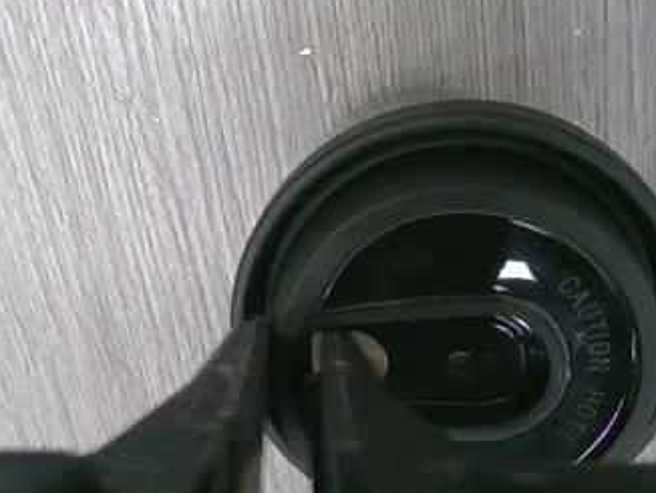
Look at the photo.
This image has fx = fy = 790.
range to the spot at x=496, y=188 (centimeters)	13.3
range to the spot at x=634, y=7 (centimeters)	22.4
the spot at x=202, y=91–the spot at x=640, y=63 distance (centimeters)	12.9
